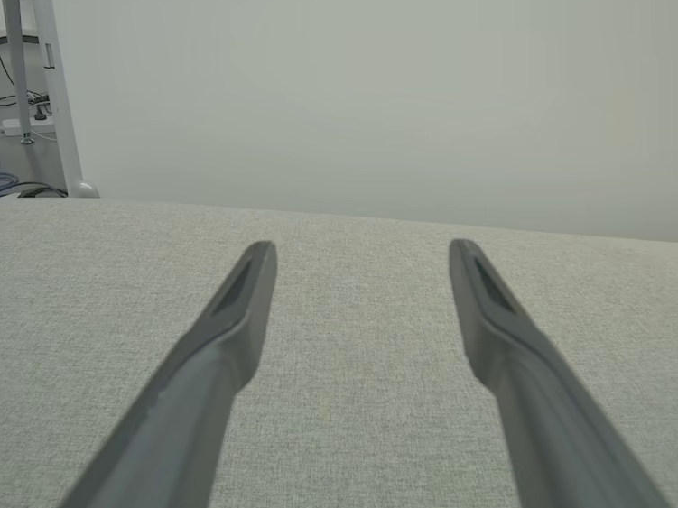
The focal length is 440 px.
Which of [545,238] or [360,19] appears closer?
[545,238]

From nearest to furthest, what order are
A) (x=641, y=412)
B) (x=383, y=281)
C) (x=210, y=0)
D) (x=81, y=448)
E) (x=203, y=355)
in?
(x=203, y=355), (x=81, y=448), (x=641, y=412), (x=383, y=281), (x=210, y=0)

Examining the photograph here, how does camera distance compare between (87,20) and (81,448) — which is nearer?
(81,448)

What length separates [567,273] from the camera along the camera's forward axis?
40.6 centimetres

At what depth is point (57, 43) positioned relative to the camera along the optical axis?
0.60 m

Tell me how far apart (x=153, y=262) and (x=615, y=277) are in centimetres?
41.5

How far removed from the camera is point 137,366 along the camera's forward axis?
0.27 metres

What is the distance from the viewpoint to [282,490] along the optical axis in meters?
0.22

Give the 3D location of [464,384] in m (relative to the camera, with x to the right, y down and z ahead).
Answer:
(0.078, 0.081, 0.277)

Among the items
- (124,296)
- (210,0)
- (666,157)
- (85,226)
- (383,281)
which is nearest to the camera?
(124,296)

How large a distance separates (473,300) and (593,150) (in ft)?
2.26

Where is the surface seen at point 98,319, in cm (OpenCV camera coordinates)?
(-16.0, 4.4, 29.7)

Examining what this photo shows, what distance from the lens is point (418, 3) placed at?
21.52 inches

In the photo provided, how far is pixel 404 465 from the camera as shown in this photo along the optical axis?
0.23 m

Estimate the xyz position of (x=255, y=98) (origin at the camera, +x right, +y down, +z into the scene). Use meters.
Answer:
(-0.120, -0.227, 0.628)

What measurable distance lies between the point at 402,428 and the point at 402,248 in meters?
0.20

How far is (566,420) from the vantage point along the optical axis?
0.06m

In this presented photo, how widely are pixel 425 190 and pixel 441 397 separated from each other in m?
0.48

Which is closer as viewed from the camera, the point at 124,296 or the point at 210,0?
the point at 124,296

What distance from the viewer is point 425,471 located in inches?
9.11

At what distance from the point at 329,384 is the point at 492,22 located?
521 millimetres

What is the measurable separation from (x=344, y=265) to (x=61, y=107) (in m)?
0.55

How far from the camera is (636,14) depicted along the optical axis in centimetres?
53.9
